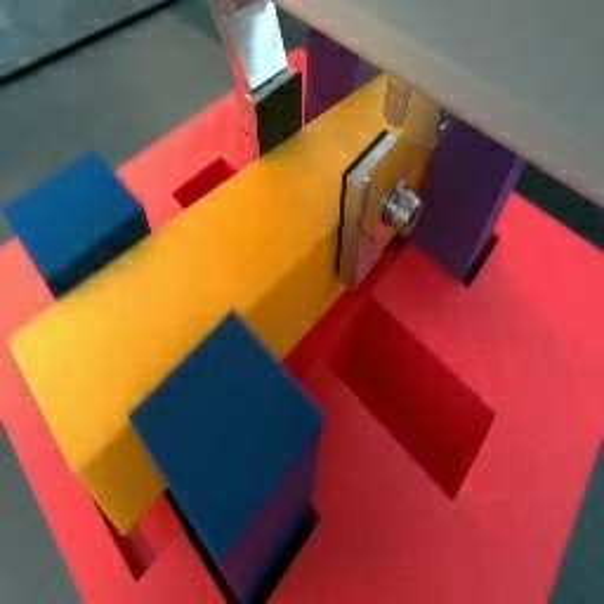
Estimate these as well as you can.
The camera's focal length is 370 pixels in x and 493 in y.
<question>How far is it from the point at (428, 527) over to the point at (74, 24)? Give it in centimetres.</question>
<answer>42.4</answer>
<question>How far is the point at (501, 175) located from the point at (83, 267)? Give it in centimetres.</question>
<answer>14.3</answer>
<question>Is the distance from the camera to the point at (97, 331) smaller than the distance from the camera to the point at (74, 24)? (yes/no)</question>
<answer>yes</answer>
<question>Along the viewing direction, how far away is the point at (428, 527)? Give it in centimetres.</question>
<answer>12.1</answer>
<question>Depth to the point at (83, 267), please. Give it in centimetres.</question>
<answer>9.8</answer>
<question>Taking depth into account, what's the distance between the point at (508, 390) and the point at (97, 331)? Give it in centimetres.</question>
<answer>14.5</answer>
<question>The point at (501, 175) closer than 9.5 centimetres to the lens? (yes/no)</question>
<answer>no</answer>
